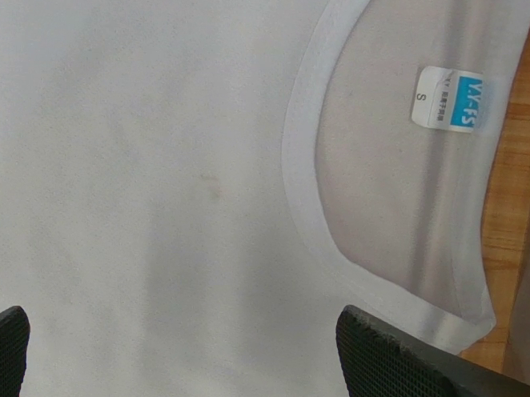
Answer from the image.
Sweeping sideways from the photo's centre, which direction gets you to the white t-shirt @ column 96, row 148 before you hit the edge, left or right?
left
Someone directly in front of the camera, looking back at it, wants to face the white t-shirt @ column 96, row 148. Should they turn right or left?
right
